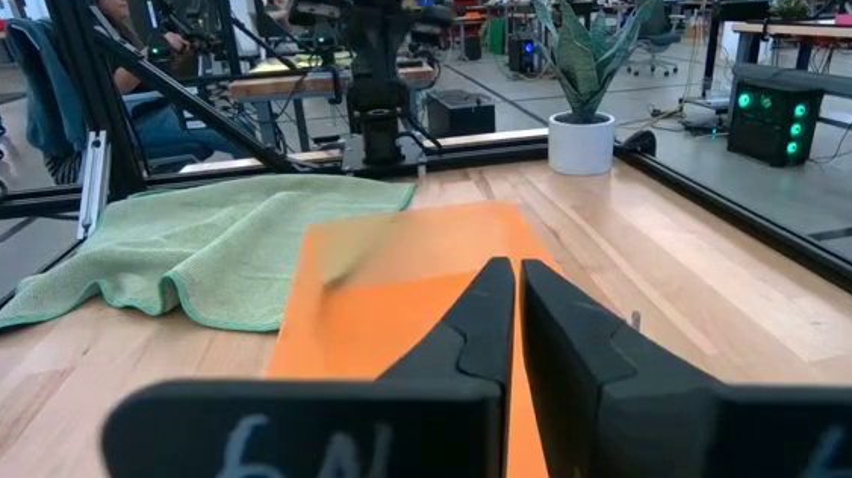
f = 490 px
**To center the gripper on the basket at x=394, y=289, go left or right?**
Hmm, left.

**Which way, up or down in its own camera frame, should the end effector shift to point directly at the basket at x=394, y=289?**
Should be down.

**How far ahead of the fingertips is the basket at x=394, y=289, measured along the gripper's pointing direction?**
About 31.3 cm.

